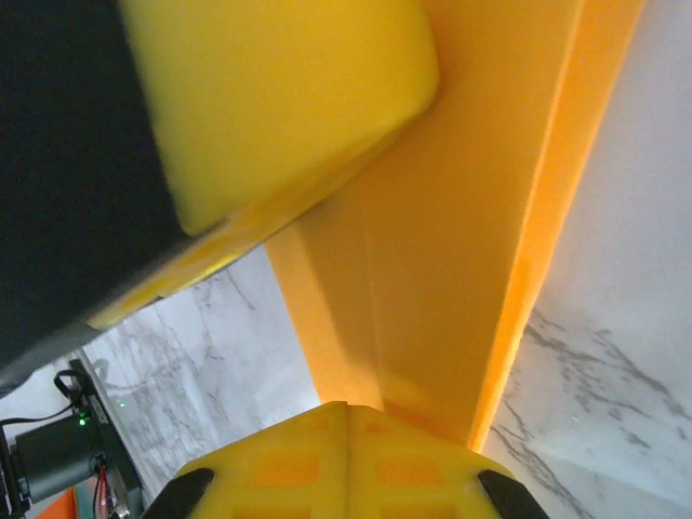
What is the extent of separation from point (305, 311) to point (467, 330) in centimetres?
4.7

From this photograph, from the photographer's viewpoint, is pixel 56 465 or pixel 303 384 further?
pixel 56 465

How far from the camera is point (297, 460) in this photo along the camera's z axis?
68 mm

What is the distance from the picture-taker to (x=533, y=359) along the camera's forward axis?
66mm

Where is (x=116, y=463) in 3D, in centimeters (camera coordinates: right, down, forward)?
(-19.4, 16.9, 35.6)

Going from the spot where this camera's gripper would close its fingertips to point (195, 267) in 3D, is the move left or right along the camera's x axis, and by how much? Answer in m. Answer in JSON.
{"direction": "left", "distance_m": 0.022}

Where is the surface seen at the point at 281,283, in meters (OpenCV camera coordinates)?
(-0.017, 0.005, 0.112)

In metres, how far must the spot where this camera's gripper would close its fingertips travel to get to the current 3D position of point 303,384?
0.029

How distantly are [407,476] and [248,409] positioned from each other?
0.329 ft

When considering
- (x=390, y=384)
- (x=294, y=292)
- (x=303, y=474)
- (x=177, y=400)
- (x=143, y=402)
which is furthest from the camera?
(x=143, y=402)

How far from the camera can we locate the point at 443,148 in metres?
0.066

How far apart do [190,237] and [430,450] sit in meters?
0.052

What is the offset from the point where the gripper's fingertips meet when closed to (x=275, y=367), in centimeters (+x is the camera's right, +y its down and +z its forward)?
(-2.2, -0.4, 3.6)

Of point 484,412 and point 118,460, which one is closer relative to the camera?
point 484,412

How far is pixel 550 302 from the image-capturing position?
0.062 metres

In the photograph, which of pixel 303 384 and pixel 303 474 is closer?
pixel 303 474

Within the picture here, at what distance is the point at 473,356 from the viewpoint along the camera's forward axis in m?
0.073

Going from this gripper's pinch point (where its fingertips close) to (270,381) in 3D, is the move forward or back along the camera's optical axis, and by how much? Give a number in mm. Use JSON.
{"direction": "forward", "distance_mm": 40}

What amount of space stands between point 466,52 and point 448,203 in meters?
0.022

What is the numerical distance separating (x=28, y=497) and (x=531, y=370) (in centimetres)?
44.8

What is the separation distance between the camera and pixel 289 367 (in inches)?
4.85

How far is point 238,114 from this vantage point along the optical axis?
1.61 inches

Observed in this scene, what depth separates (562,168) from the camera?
56 millimetres

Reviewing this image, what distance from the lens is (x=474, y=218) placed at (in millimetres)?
66

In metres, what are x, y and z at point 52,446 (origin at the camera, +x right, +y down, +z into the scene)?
(-0.254, 0.158, 0.365)

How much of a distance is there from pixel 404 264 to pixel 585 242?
1.20 inches

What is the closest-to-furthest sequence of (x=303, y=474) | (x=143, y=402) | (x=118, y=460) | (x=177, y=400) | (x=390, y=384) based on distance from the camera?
(x=303, y=474) → (x=390, y=384) → (x=177, y=400) → (x=143, y=402) → (x=118, y=460)
